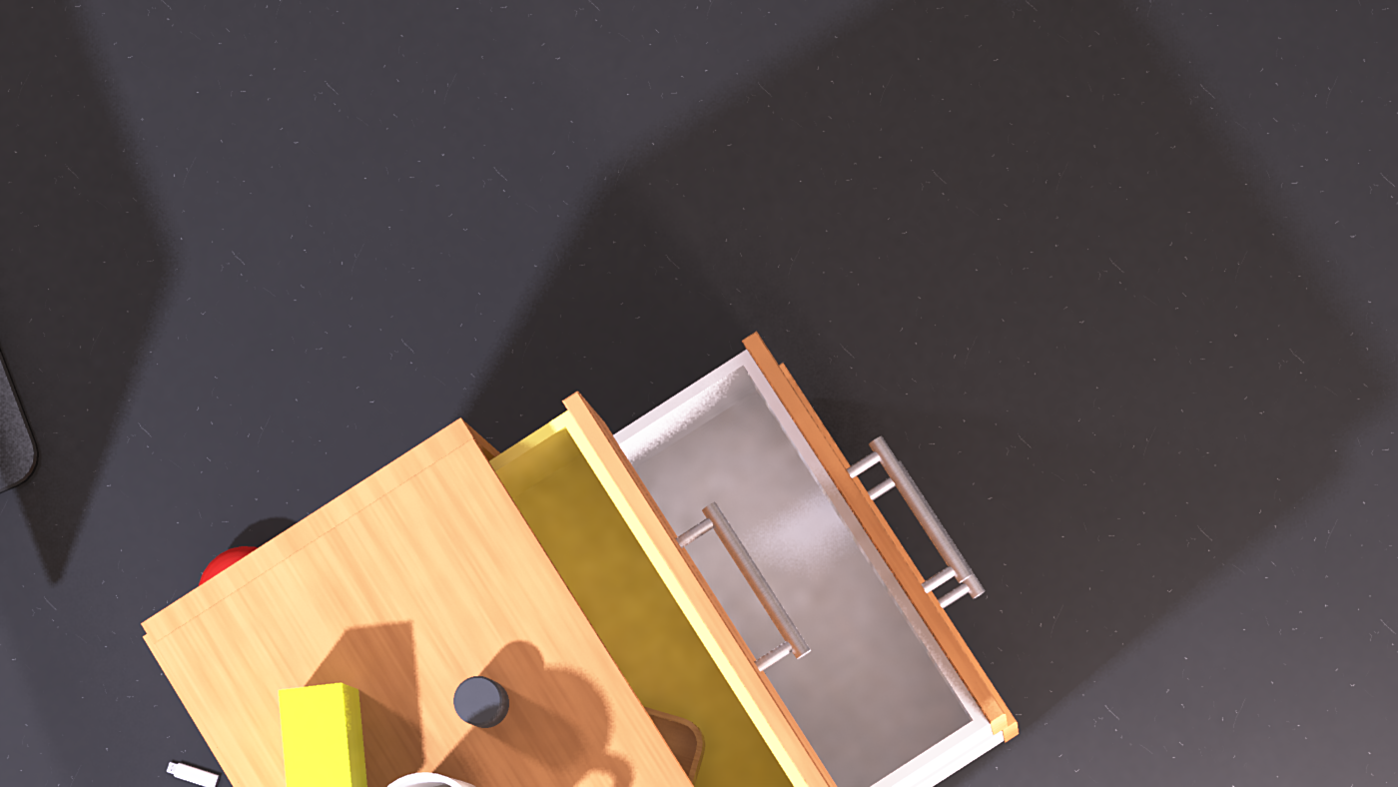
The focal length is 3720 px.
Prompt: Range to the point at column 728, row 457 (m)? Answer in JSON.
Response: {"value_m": 2.71}

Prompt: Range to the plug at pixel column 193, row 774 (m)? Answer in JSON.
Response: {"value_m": 2.89}

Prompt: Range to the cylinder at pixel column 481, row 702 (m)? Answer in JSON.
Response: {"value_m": 2.32}

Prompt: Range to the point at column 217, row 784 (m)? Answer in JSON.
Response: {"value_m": 2.90}

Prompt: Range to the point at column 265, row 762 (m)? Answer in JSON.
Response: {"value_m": 2.37}

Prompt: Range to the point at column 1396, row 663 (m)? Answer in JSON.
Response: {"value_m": 2.83}

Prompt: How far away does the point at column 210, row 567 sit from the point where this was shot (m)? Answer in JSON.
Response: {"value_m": 2.87}

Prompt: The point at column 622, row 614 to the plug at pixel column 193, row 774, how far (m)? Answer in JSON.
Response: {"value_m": 0.52}

